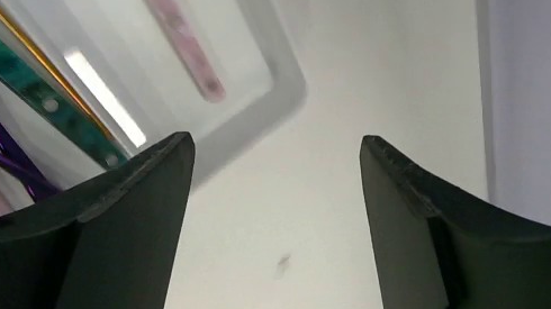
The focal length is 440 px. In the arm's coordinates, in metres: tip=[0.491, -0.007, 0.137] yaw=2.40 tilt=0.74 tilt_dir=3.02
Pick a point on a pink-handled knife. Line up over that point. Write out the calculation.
Pink-handled knife: pixel (163, 2)
Spot straight below the gripper: (157, 45)
Error right in the image ≈ 0.007 m
Error up in the image ≈ 0.022 m
Image right, in the arm's axes = (cos(yaw), sin(yaw)) = (cos(2.40), sin(2.40)) = (-0.737, 0.675)
Image up, in the arm's axes = (-sin(yaw), cos(yaw)) = (-0.675, -0.737)
Move = error right · image right + error up · image up = 0.007 · (-0.737, 0.675) + 0.022 · (-0.675, -0.737) = (-0.020, -0.011) m
New position = tip + move = (0.491, -0.007) + (-0.020, -0.011) = (0.471, -0.018) m
Distance to move = √((-0.020)² + (-0.011)²) = 0.023 m
Lined up before the move (within 0.02 m)? 0.023 ≥ 0.02, so no
